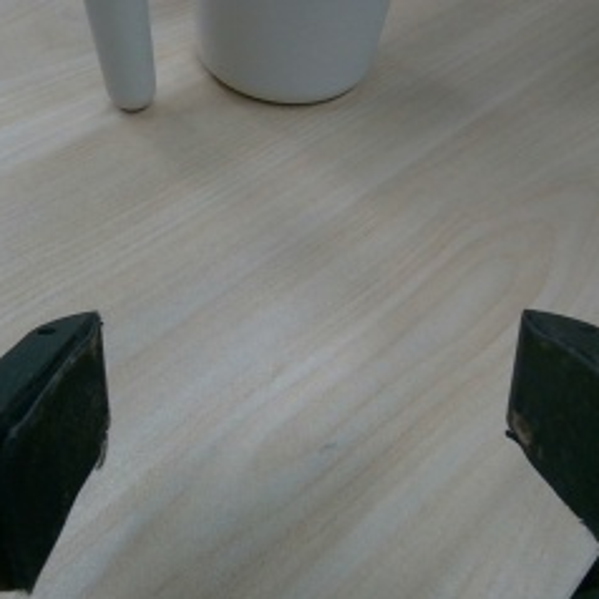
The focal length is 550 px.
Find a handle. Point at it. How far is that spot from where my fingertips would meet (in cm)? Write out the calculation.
Where the fingertips would meet: pixel (313, 338), depth ≈ 11.4 cm
Handle: pixel (124, 31), depth ≈ 16.9 cm
Forward = object depth - fingertip depth = 16.9 - 11.4 = 5.5 cm
Right of the fingertips ≈ -5.4 cm
Down from the fingertips ≈ -9.2 cm
Straight-line distance = √(forward² + right² + down²) = √(5.5² + (-5.4)² + (-9.2)²) = 12.0 cm
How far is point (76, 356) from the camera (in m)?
0.082
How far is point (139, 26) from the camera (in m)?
0.171
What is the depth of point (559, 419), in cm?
8.3
